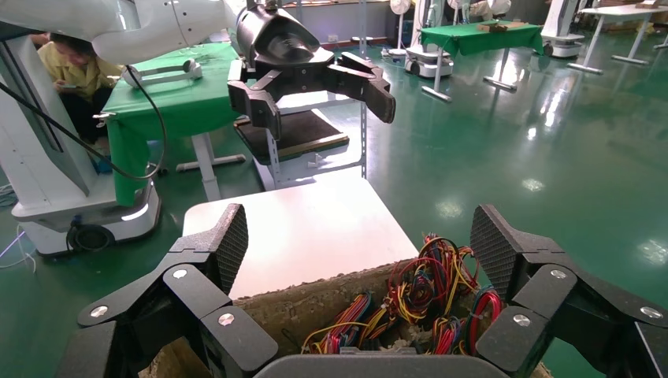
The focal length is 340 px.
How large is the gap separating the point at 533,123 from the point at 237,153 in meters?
2.538

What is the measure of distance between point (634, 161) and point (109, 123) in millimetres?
3106

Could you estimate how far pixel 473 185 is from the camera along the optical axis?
7.271 ft

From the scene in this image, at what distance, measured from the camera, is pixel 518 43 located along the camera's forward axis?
2.953 m

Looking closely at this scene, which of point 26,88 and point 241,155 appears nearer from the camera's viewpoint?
point 26,88

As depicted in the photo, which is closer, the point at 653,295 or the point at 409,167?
the point at 653,295

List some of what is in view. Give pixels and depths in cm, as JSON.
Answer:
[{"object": "white table", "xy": [291, 227], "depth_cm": 93.3}]

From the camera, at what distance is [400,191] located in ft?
7.149

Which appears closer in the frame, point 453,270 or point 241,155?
point 453,270

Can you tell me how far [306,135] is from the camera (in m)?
1.861

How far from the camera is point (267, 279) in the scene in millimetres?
772

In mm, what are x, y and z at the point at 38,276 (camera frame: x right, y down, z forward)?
(-1545, 437, 1769)

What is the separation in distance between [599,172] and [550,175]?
0.329m

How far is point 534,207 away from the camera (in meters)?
1.997

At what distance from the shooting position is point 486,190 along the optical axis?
215.6 centimetres

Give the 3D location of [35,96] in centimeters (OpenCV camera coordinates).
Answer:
(-129.8, -41.7, 147.1)

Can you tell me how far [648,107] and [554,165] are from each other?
5.612 feet

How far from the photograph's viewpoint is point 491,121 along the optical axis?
301.4cm
